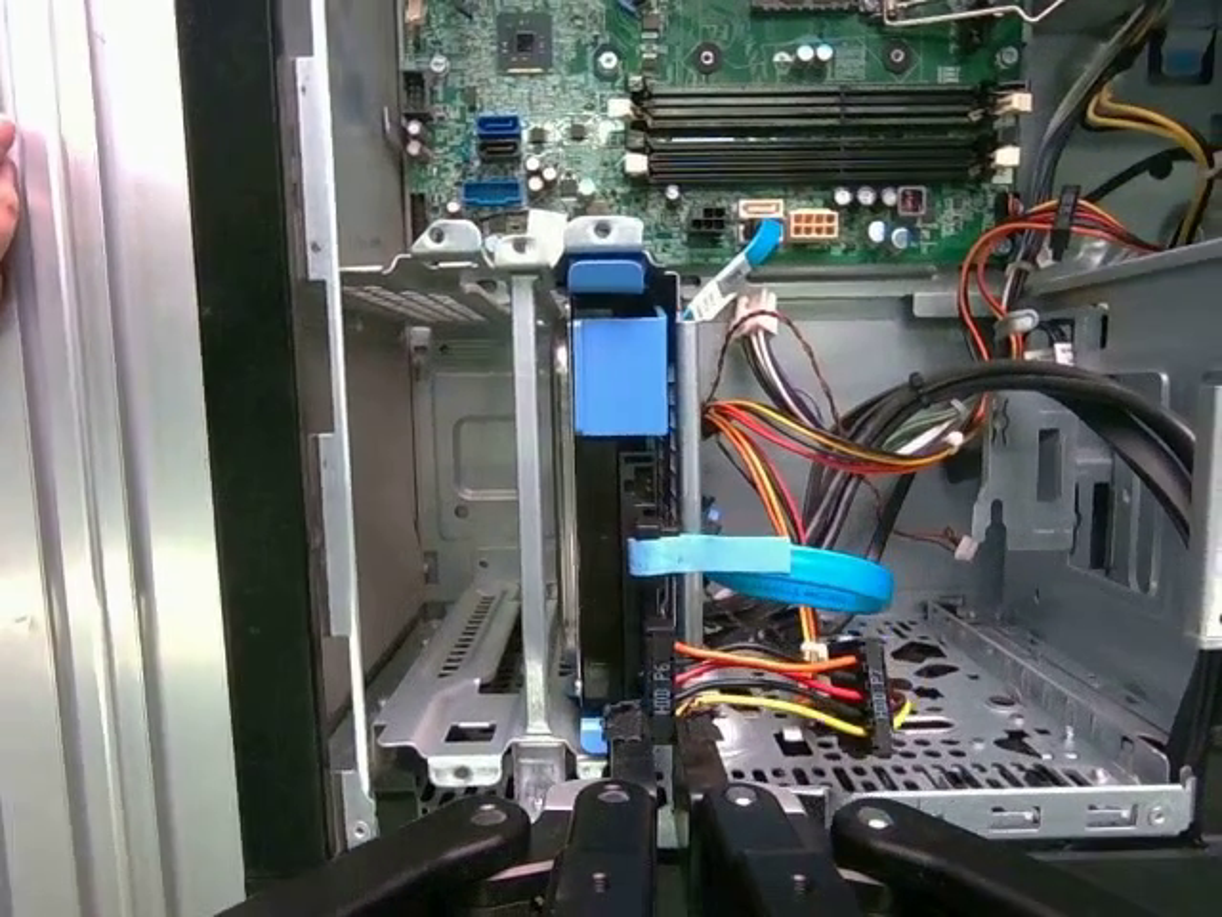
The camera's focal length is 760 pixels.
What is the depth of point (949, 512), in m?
0.335
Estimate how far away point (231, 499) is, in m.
0.156
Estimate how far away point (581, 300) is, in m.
0.172
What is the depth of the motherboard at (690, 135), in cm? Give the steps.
Physical size ≈ 23.3 cm
Endpoints: (403, 135), (1012, 135)
Size in pixels = 1012 − 403 = 609 px
Depth = focal length × physical size / size in pixels = 760 × 23.3 / 609 = 29.1 cm
